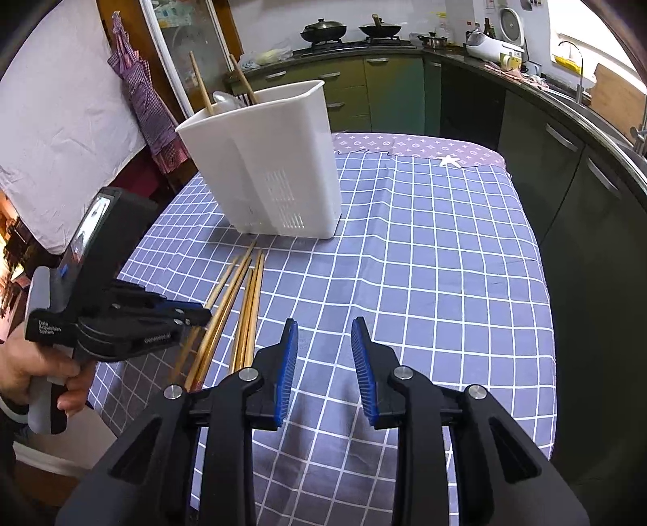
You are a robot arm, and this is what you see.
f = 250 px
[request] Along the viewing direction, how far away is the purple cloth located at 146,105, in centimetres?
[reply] 77.3 centimetres
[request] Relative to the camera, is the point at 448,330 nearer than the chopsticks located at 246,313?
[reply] Yes
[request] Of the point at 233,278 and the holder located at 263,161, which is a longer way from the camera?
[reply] The point at 233,278
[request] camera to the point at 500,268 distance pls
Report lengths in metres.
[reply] 0.208 metres
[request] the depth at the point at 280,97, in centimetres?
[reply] 19.6 centimetres
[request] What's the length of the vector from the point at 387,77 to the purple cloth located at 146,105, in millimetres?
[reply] 1408 millimetres
